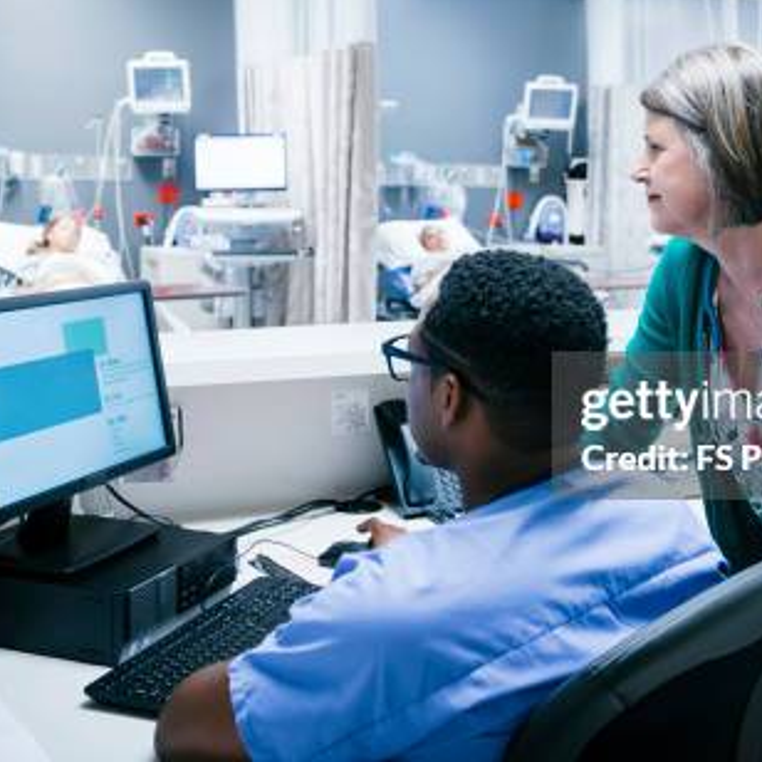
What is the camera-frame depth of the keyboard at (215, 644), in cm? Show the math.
Edges: (104, 709), (307, 580)
Actual span parallel to the image plane ≈ 30.1 cm
Apparent span = sqrt((307 - 104)^2 + (709 - 580)^2) = 241 px
Focal length ≈ 1170 px
Depth = focal length * actual span / apparent span = 1170 * 30.1 / 241 = 146.1 cm
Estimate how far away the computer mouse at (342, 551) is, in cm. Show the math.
Edges: (320, 566), (366, 541)
Actual span parallel to the image plane ≈ 8.3 cm
Apparent span = sqrt((366 - 320)^2 + (566 - 541)^2) = 52 px
Depth = focal length * actual span / apparent span = 1170 * 8.3 / 52 = 186.8 cm
